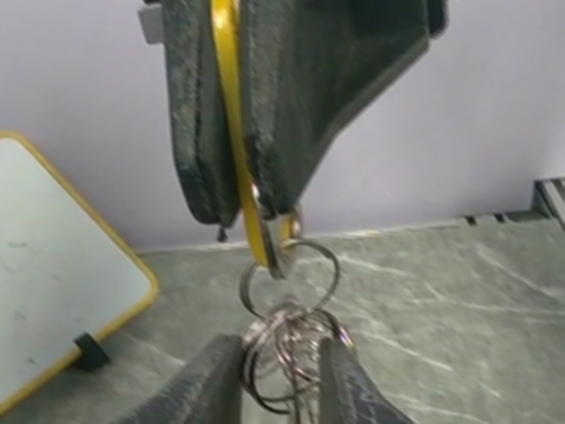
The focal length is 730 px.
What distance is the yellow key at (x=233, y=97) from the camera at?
The yellow key at (x=233, y=97) sits about 11 cm away.
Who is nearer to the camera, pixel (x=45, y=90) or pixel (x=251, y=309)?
Pixel (x=251, y=309), it seems.
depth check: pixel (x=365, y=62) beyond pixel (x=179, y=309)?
No.
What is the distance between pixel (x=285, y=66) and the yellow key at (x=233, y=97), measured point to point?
1 cm
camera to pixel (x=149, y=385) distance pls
58 cm from the camera.
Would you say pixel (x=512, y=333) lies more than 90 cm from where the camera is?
No.
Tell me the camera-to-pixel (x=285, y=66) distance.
Close to 11 cm.
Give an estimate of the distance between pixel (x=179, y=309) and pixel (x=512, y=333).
29 cm or so.
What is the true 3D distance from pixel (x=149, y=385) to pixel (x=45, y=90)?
Roughly 31 cm.
